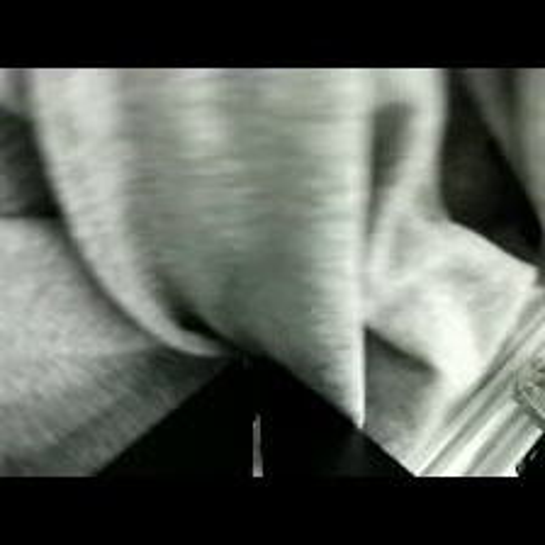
* **point 509,334 range from camera:** 16.7 inches
* **point 507,448 z distance from camera:** 15.3 inches
* **spatial distance point 514,388 to point 509,334:** 1.6 inches
* **viewer distance to point 514,388:** 16.0 inches
* **est. distance point 441,458 to point 509,461:** 1.8 inches
* **Euclidean point 485,371–point 458,412:** 1.5 inches
* **point 509,461 camera depth:** 15.1 inches
* **point 458,412 camera distance:** 15.6 inches
